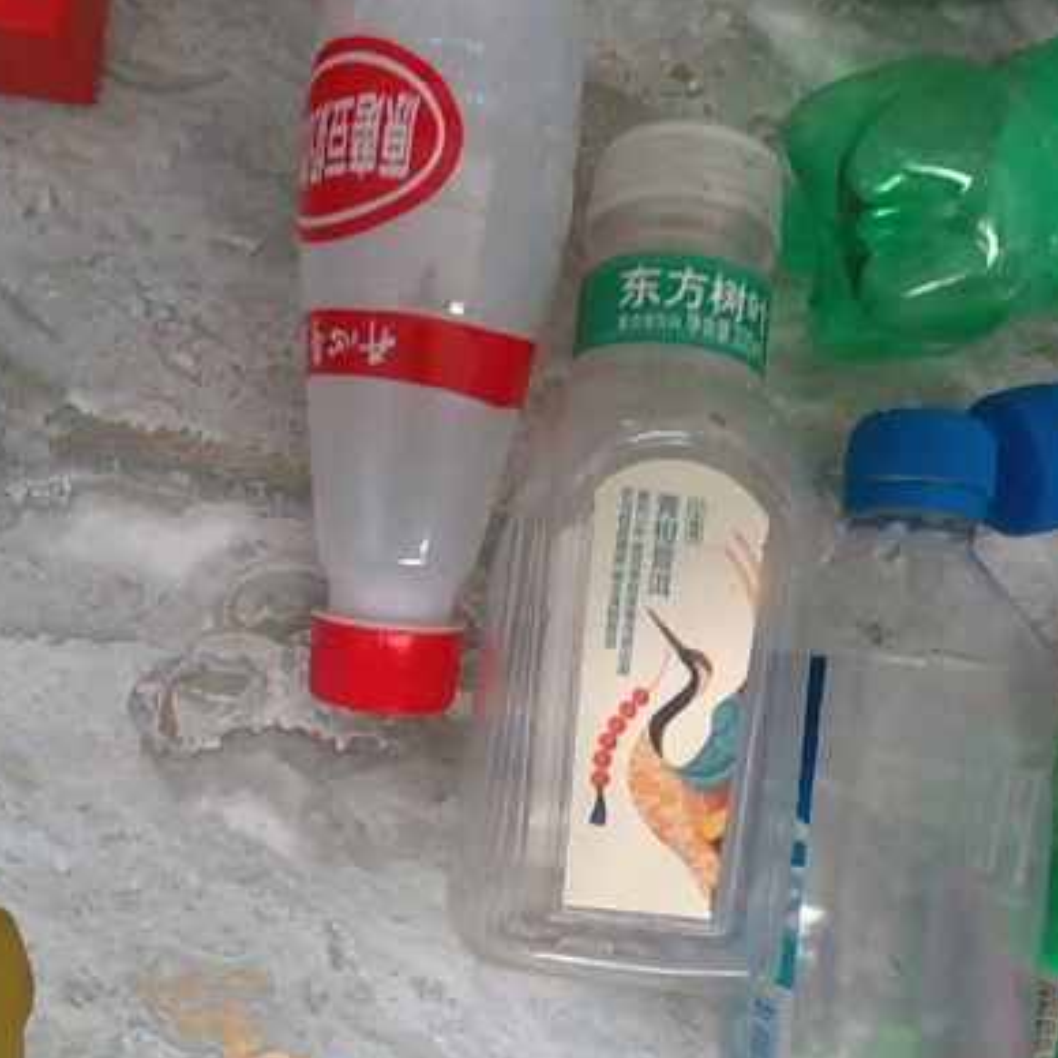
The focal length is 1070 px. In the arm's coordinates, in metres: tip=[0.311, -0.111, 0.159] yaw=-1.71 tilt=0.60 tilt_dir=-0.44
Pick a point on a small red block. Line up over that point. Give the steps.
Small red block: at (4, 1)
Spot straight below the gripper: (445, 823)
Gap right in the image ~ -0.085 m
Gap up in the image ~ 0.155 m
Image right, in the arm's axes = (cos(yaw), sin(yaw)) = (cos(-1.71), sin(-1.71)) = (-0.139, -0.990)
Image up, in the arm's axes = (-sin(yaw), cos(yaw)) = (0.990, -0.139)
Move = gap right * image right + gap up * image up = -0.085 * (-0.139, -0.990) + 0.155 * (0.990, -0.139) = (0.165, 0.063) m
Goal = tip + move = (0.311, -0.111) + (0.165, 0.063) = (0.476, -0.048) m
Length of the move = sqrt(0.165**2 + 0.063**2) = 0.177 m
Already lined up (within 0.02 m)? 0.177 >= 0.02, so no
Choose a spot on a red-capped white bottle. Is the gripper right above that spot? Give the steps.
Red-capped white bottle: at (448, 77)
Spot straight below the gripper: (445, 823)
Gap right in the image ~ -0.002 m
Gap up in the image ~ 0.131 m
Image right, in the arm's axes = (cos(yaw), sin(yaw)) = (cos(-1.71), sin(-1.71)) = (-0.139, -0.990)
Image up, in the arm's axes = (-sin(yaw), cos(yaw)) = (0.990, -0.139)
Move = gap right * image right + gap up * image up = -0.002 * (-0.139, -0.990) + 0.131 * (0.990, -0.139) = (0.130, -0.016) m
Goal = tip + move = (0.311, -0.111) + (0.130, -0.016) = (0.441, -0.127) m
Length of the move = sqrt(0.130**2 + (-0.016)**2) = 0.131 m
Lined up (within 0.02 m)? 0.131 >= 0.02, so no
